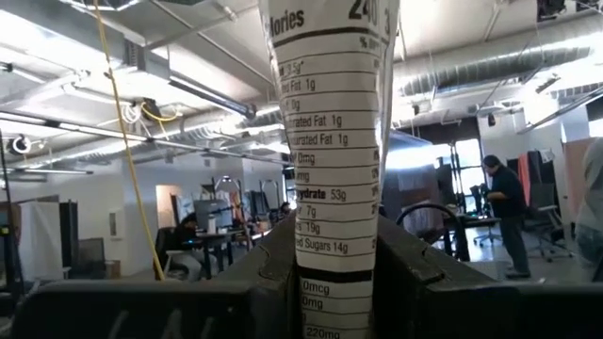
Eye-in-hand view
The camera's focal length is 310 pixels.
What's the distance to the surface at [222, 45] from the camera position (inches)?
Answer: 130.8 inches
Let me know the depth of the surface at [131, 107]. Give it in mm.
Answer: 4425 millimetres
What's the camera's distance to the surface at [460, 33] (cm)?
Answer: 345.5 centimetres
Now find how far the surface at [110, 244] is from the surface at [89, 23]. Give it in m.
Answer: 3.836 metres
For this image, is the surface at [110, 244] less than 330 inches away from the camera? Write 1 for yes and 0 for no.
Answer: 1
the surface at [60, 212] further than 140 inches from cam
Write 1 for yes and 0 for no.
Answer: 1
